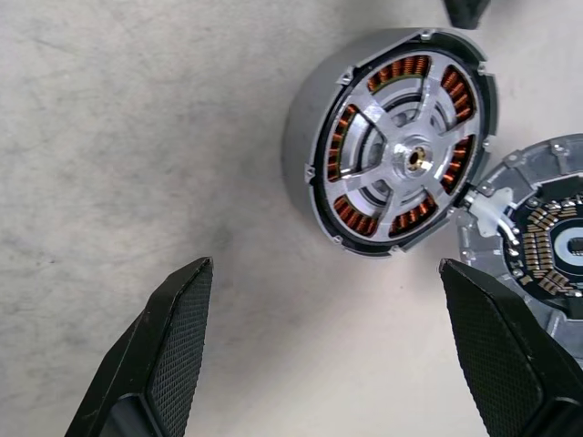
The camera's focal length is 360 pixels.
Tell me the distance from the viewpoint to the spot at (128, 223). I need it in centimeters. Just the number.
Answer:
11.9
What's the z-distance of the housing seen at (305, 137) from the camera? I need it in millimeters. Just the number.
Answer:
119
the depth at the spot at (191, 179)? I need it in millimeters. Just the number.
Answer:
125
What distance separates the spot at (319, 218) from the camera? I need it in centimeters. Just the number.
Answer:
12.8
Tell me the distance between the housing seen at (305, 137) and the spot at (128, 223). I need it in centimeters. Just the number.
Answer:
6.5
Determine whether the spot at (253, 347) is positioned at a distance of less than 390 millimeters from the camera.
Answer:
yes
